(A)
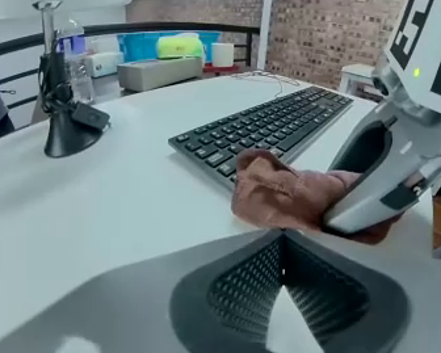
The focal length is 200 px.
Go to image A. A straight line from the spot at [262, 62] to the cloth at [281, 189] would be 96.5 in long.
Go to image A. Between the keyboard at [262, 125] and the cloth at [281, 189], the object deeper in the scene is the keyboard.
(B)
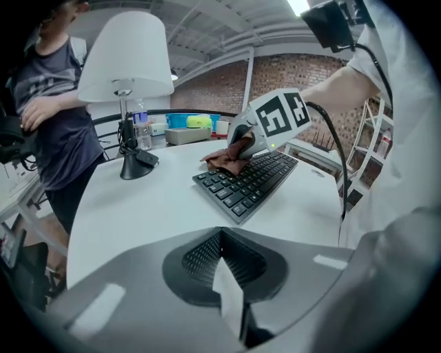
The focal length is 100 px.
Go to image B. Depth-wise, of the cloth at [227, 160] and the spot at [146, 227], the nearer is the spot at [146, 227].
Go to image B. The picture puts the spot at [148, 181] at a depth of 8.3 in.
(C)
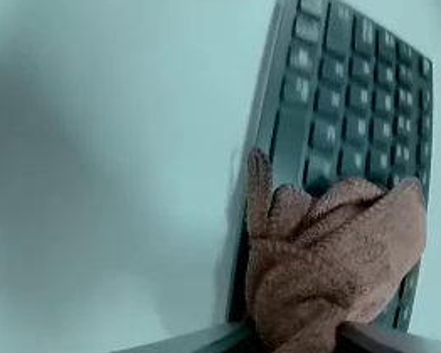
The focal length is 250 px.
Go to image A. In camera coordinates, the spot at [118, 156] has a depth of 10.3 in.
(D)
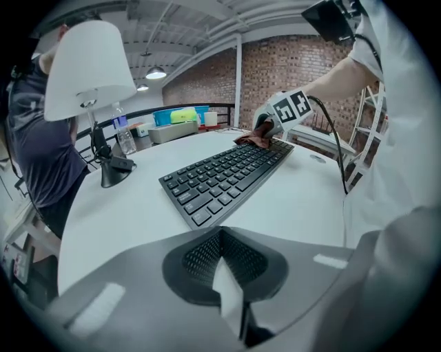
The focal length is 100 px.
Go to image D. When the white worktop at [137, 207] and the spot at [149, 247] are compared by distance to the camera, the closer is the spot at [149, 247].
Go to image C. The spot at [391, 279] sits 3.8 in from the camera.
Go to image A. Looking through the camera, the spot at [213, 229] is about 6.9 in away.
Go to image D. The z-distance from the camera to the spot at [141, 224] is 4.7 in.
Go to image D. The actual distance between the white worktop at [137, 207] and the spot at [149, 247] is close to 4.7 in.
